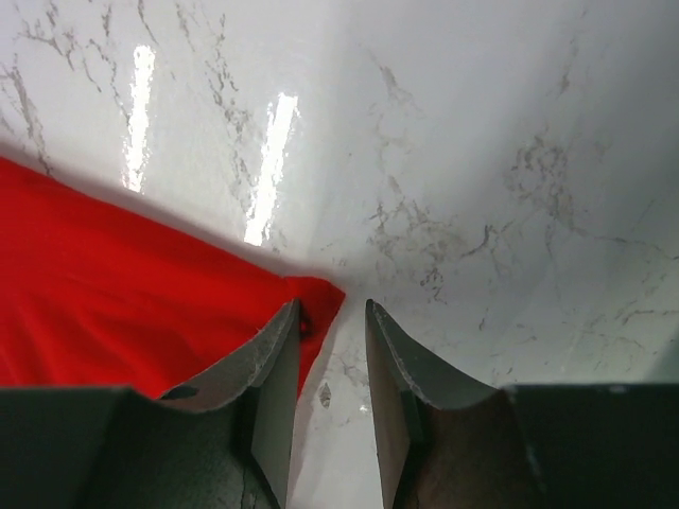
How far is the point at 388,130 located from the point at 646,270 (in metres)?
0.091

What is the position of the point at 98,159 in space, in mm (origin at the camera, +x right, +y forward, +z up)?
(-99, 170, 40)

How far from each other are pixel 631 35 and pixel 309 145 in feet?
0.313

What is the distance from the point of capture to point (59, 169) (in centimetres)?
17.8

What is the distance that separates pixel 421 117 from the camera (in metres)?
0.129

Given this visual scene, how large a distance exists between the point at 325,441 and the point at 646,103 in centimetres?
17.5

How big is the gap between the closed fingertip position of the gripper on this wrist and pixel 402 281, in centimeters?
2.8

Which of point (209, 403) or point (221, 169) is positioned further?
point (221, 169)

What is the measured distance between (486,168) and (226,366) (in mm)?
95

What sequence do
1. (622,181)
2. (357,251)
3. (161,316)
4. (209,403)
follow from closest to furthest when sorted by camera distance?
(209,403) < (622,181) < (357,251) < (161,316)

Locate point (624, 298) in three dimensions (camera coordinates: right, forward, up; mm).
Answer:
(91, 131, -14)

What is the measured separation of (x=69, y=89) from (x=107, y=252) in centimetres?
6.6

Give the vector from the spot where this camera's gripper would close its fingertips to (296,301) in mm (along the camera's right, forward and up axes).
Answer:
(-13, 0, 4)

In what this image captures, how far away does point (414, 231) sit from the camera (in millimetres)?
143

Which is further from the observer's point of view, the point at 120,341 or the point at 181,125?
the point at 120,341

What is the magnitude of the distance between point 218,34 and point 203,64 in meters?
0.011

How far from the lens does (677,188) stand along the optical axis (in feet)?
0.381

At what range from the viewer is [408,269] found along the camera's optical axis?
148 millimetres

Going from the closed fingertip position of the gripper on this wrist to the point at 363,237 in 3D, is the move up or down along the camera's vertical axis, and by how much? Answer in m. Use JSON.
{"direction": "up", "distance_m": 0.027}

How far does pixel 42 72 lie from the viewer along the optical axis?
16.3cm

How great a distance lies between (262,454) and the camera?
0.251 feet

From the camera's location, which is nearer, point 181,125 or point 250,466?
point 250,466

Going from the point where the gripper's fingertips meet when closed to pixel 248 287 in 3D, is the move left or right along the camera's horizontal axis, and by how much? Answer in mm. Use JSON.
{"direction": "left", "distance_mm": 33}

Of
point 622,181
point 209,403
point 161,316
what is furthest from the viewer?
point 161,316

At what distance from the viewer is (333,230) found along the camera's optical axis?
151 millimetres

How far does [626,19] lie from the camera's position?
10.6 cm

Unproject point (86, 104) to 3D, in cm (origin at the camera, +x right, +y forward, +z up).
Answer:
(-9.9, 16.2, 6.0)
